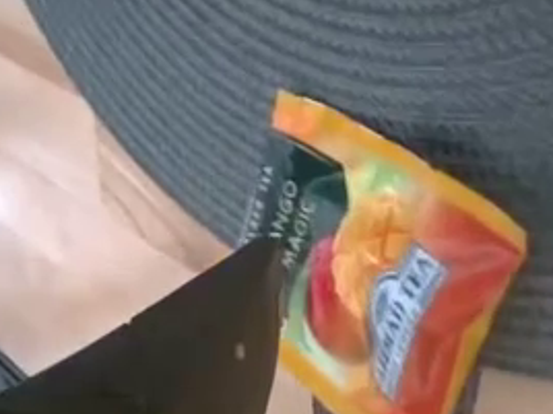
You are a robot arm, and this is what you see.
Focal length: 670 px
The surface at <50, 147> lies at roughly 277 mm from the camera.
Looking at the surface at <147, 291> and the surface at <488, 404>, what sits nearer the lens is the surface at <488, 404>.
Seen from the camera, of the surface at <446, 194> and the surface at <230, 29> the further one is the surface at <230, 29>.
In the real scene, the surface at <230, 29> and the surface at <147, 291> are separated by 124 mm, point to point.
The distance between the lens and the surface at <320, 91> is 164 mm.
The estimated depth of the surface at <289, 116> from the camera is 169 mm.
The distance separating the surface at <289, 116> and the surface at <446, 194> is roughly 51 mm.
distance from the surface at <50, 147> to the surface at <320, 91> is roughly 151 mm
